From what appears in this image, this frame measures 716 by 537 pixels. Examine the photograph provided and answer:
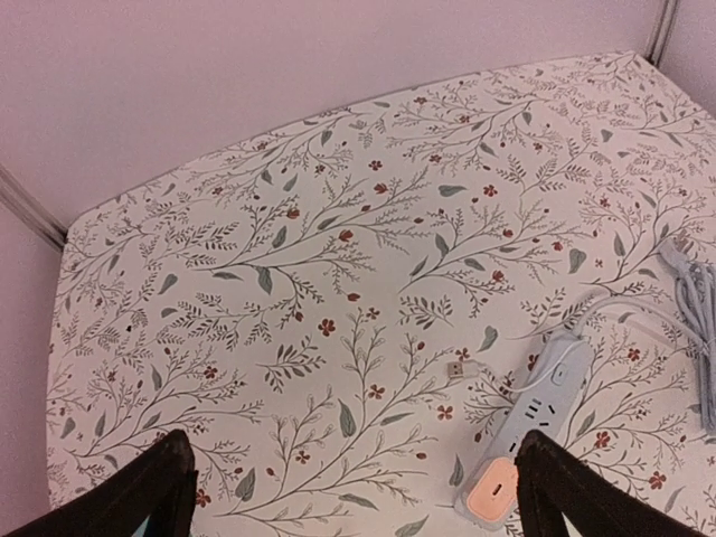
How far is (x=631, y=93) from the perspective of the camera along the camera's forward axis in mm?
472

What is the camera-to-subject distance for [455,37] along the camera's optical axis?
47.8 centimetres

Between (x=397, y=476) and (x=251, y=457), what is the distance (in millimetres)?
131

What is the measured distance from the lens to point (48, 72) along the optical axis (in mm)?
336

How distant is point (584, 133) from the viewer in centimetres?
43.8

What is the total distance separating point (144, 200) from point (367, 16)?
16.19 inches

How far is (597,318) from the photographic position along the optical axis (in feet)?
1.035

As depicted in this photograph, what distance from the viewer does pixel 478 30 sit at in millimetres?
474

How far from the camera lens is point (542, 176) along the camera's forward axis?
41.3 centimetres

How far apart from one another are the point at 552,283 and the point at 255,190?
1.198 ft

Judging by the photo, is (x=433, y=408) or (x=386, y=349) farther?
(x=386, y=349)

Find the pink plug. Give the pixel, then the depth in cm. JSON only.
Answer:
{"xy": [496, 500], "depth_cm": 20.1}

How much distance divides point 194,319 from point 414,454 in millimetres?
266

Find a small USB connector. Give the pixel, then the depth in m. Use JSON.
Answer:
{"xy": [460, 367], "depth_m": 0.314}

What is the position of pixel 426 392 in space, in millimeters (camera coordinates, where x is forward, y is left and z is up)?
(314, -63, -112)

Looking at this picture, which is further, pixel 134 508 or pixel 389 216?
pixel 389 216

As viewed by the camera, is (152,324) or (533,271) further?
(152,324)

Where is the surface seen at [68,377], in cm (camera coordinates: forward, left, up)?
(37.8, 36.4, -14.6)

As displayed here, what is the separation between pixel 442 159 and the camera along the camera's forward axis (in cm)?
44.9
